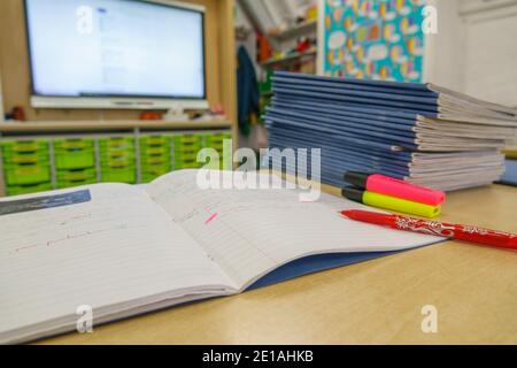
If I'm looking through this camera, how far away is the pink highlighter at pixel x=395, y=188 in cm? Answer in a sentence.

The pink highlighter at pixel x=395, y=188 appears at a camera distance of 51.1 cm.

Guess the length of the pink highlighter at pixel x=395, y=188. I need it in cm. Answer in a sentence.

The overall length of the pink highlighter at pixel x=395, y=188 works out to 10.9 cm.

